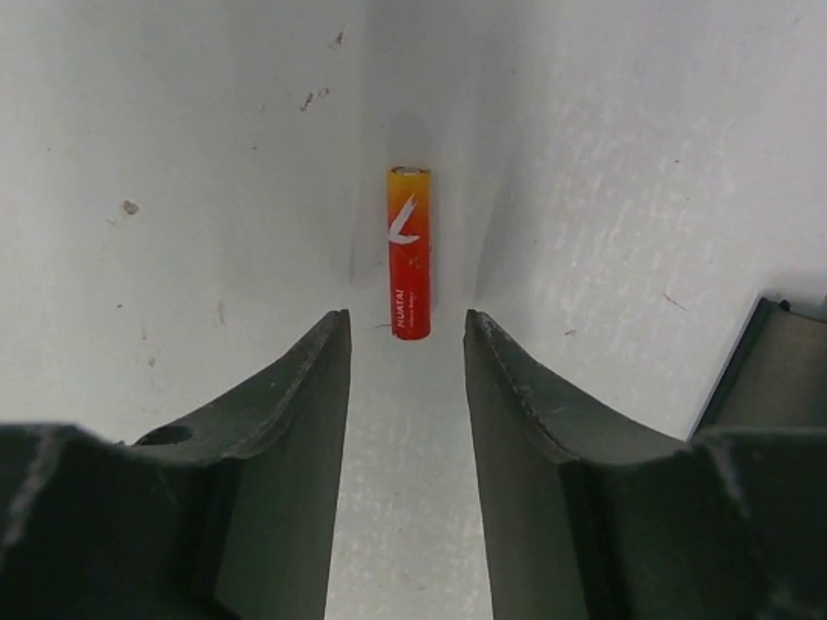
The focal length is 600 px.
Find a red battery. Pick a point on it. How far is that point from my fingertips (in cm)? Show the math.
Where the fingertips would meet: at (406, 324), depth ~ 14.9 cm
Red battery: at (405, 254), depth ~ 14.3 cm
Forward = object depth - fingertip depth = 14.3 - 14.9 = -0.6 cm
Right of the fingertips ~ 0.0 cm
Down from the fingertips ~ -1.7 cm
Total distance = sqrt(forward**2 + right**2 + down**2) = sqrt((-0.6)**2 + 0.0**2 + (-1.7)**2) = 1.8 cm
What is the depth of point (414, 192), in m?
0.138
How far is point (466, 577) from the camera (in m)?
0.192
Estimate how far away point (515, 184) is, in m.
0.143
